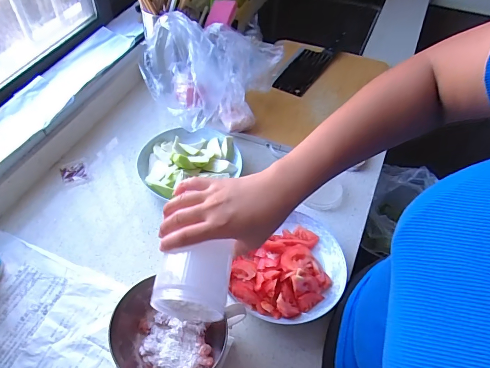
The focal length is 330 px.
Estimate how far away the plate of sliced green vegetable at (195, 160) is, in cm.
64.5
